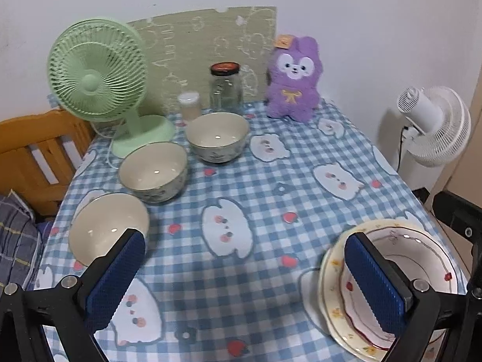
Of the green desk fan at column 98, row 80 and the white floor fan at column 433, row 130, the shallower in depth is the green desk fan.
The estimated width of the purple plush toy is 125 mm.
The distance between the lens and the purple plush toy is 549 mm.
